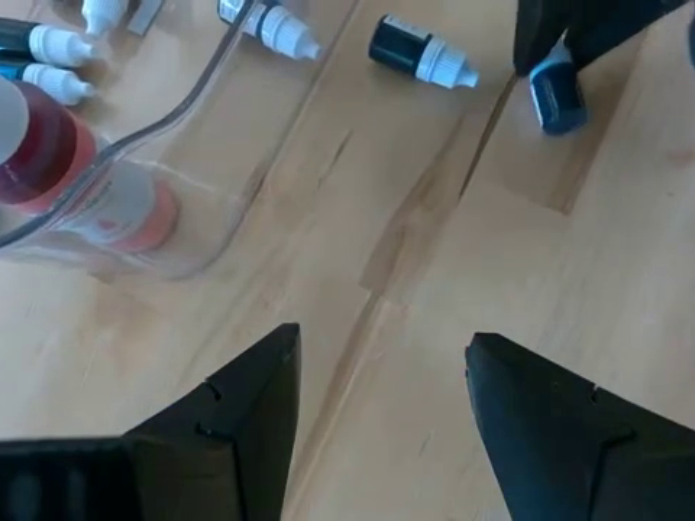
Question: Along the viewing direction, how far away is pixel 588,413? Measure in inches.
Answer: About 2.6in.

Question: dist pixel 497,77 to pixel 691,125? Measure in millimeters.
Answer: About 84mm.

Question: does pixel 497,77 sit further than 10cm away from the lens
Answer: Yes.

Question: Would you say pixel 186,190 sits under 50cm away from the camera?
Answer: Yes.

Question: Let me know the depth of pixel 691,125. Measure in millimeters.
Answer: About 198mm.

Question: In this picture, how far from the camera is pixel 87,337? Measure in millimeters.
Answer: About 197mm.

